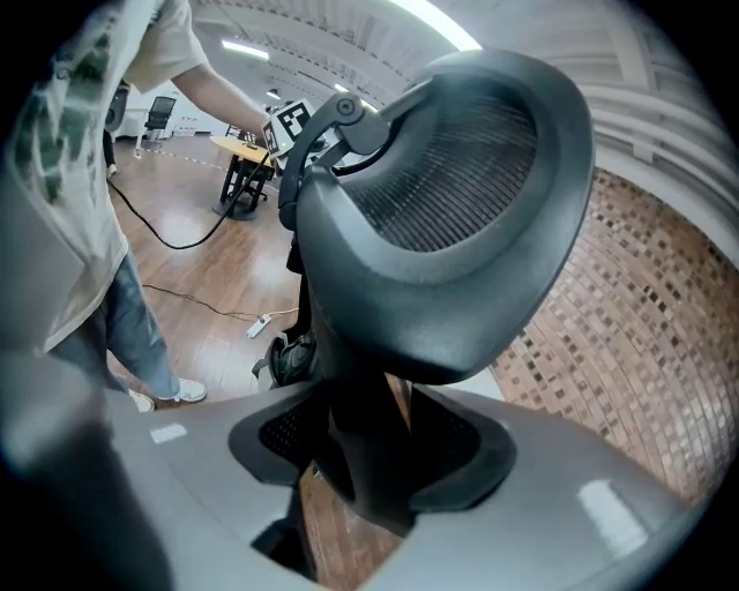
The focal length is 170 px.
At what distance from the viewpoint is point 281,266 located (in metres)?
1.621

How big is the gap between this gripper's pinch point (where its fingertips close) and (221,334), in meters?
1.208

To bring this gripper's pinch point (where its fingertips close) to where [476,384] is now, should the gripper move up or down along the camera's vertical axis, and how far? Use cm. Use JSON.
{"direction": "down", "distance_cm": 47.0}

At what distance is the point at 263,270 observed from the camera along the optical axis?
1429 mm

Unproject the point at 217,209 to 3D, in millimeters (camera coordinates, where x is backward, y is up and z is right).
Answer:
(-1491, 983, -1776)

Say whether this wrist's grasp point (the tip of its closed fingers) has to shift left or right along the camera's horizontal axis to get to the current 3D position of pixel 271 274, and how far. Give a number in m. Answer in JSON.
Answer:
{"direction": "left", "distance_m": 0.917}

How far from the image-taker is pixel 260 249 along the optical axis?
1.569 metres

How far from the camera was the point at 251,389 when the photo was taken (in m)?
0.789

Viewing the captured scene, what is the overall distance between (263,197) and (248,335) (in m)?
2.470

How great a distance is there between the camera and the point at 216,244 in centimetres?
123.8

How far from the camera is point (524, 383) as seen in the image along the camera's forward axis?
2.469 ft

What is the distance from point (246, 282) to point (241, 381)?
0.789m

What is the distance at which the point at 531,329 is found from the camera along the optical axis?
0.829 m

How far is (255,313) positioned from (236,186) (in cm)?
145.1

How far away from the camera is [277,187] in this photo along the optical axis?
9.878 feet

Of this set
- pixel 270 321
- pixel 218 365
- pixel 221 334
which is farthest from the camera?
pixel 270 321

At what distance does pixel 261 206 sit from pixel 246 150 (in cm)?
89.5

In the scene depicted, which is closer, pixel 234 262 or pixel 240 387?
pixel 240 387

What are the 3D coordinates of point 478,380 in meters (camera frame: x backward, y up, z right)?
(-0.892, -0.512, 0.636)

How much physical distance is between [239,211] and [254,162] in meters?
0.644

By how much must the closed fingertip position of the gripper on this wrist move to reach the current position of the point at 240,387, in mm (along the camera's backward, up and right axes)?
(-654, -455, -718)

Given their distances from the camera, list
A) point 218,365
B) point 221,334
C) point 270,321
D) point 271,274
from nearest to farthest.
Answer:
1. point 218,365
2. point 221,334
3. point 270,321
4. point 271,274

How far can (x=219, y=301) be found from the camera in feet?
3.208

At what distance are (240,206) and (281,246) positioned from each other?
0.889 metres

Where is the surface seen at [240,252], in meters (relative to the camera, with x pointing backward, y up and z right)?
(-1.380, 0.401, -1.229)

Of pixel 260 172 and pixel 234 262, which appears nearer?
pixel 234 262

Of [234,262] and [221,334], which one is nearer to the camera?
[221,334]
